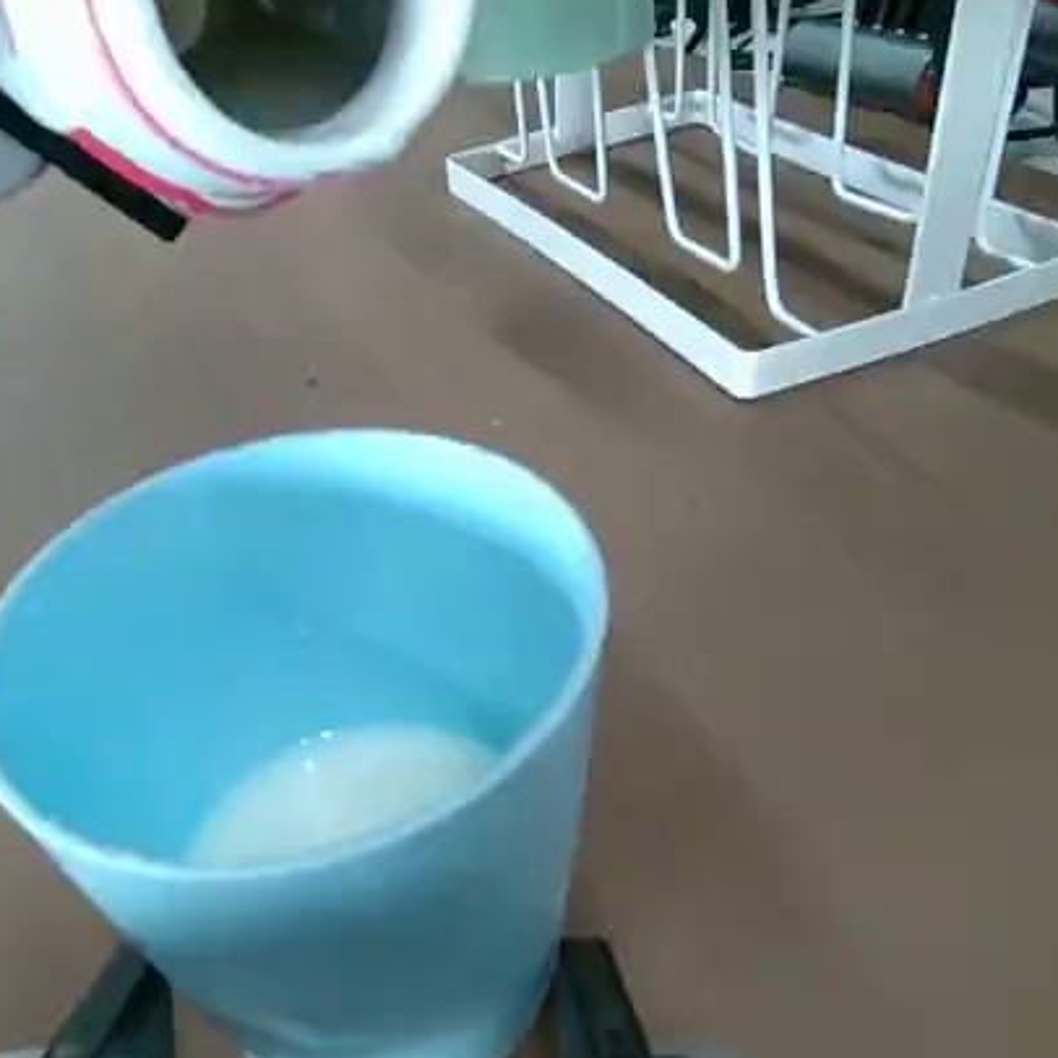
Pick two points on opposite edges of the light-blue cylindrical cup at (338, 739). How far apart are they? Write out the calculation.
Actual size ≈ 7.4 cm
Opposite edges: (136, 942), (569, 509)
Size in pixels = sqrt((569 - 136)^2 + (942 - 509)^2) = 612 px
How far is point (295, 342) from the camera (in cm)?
36.3
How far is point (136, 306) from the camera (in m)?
0.407
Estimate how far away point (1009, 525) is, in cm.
23.9
